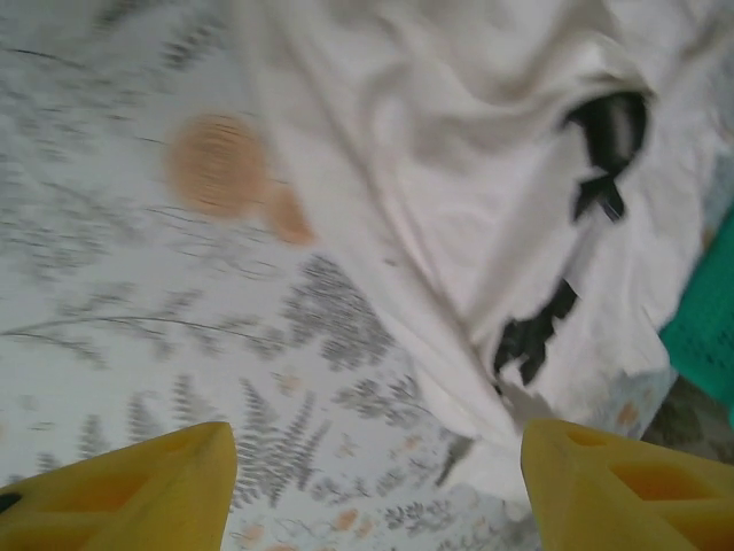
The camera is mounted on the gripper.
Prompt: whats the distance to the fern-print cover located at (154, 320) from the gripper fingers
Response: 12.7 cm

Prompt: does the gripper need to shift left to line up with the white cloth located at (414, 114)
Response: nope

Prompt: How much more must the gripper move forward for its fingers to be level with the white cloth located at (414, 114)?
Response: 16.4 cm

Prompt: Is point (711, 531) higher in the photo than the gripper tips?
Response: nope

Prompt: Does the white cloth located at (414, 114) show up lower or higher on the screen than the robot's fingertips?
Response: higher

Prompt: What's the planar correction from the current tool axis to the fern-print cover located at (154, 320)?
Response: left 9.1 cm; down 2.4 cm

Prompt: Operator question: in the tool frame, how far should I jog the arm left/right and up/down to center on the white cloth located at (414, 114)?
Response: right 1.9 cm; up 4.8 cm

